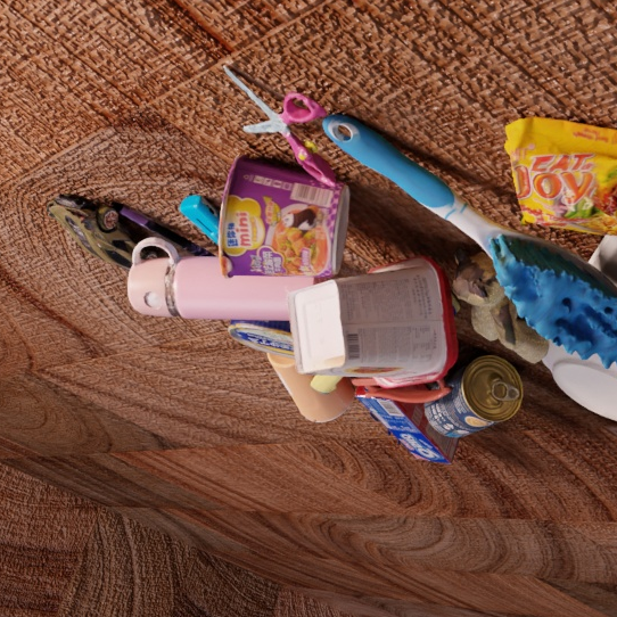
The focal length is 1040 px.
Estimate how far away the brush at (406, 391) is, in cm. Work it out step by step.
Edge pixels: (355, 393), (450, 388)
True size parallel to the image plane: about 10.8 cm
Size in the image = sqrt((450 - 355)^2 + (393 - 388)^2) = 95 px
Depth = focal length * true size / size in the image = 1040 * 10.8 / 95 = 118.2 cm
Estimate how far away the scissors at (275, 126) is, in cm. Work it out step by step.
Edge pixels: (226, 65), (340, 186)
True size parallel to the image plane: about 13.2 cm
Size in the image = sqrt((340 - 226)^2 + (186 - 65)^2) = 166 px
Depth = focal length * true size / size in the image = 1040 * 13.2 / 166 = 82.7 cm
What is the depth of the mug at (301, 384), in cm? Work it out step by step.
Edge pixels: (266, 358), (354, 394)
True size parallel to the image plane: about 11.7 cm
Size in the image = sqrt((354 - 266)^2 + (394 - 358)^2) = 95 px
Depth = focal length * true size / size in the image = 1040 * 11.7 / 95 = 128.1 cm
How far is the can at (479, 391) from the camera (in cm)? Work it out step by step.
Edge pixels: (430, 424), (519, 374)
True size parallel to the image plane: about 11.8 cm
Size in the image = sqrt((519 - 430)^2 + (424 - 374)^2) = 102 px
Depth = focal length * true size / size in the image = 1040 * 11.8 / 102 = 120.3 cm
